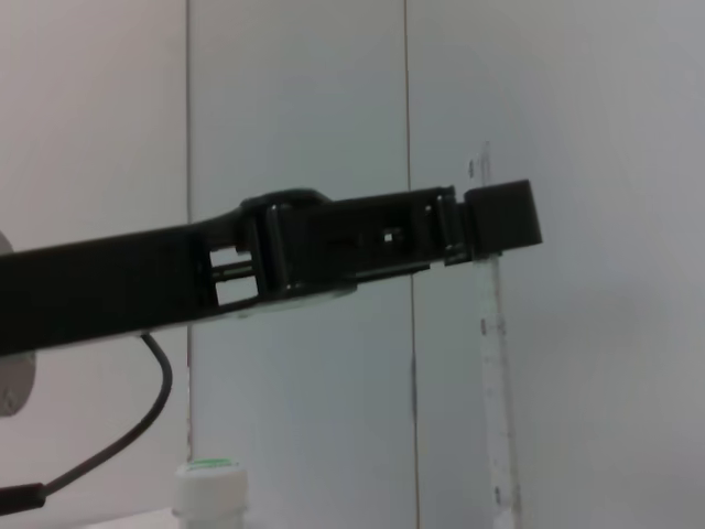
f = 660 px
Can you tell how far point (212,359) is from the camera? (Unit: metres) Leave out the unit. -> 0.828
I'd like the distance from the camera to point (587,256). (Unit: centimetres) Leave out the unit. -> 43.9
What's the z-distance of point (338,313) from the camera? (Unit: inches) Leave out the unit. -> 25.1
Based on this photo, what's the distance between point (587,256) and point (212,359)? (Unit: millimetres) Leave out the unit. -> 526
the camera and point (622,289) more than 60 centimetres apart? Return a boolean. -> False
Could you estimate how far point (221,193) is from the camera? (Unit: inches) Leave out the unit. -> 31.7
